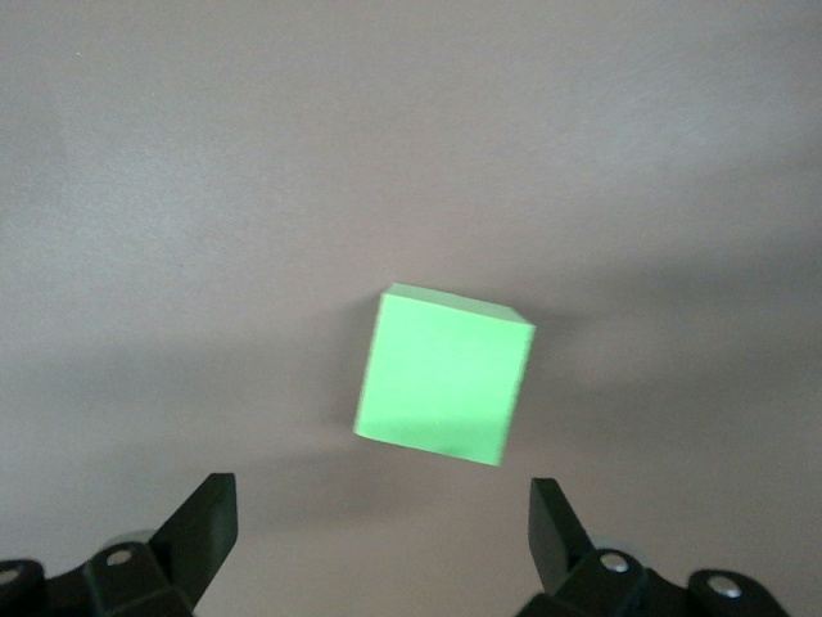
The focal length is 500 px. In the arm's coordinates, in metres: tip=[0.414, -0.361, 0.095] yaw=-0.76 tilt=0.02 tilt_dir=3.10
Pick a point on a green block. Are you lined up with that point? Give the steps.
Green block: pixel (443, 377)
Where the gripper would land: (399, 412)
Offset right in the picture ≈ 0.023 m
Offset up in the picture ≈ 0.033 m
Picture right, in the arm's axes = (cos(yaw), sin(yaw)) = (cos(-0.76), sin(-0.76)) = (0.725, -0.689)
Picture up, in the arm's axes = (-sin(yaw), cos(yaw)) = (0.689, 0.725)
Move = offset right × picture right + offset up × picture up = 0.023 × (0.725, -0.689) + 0.033 × (0.689, 0.725) = (0.039, 0.008) m
New position = tip + move = (0.414, -0.361) + (0.039, 0.008) = (0.453, -0.353) m
Length of the move = √(0.039² + 0.008²) = 0.040 m
Lined up (within 0.02 m)? 0.040 ≥ 0.02, so no
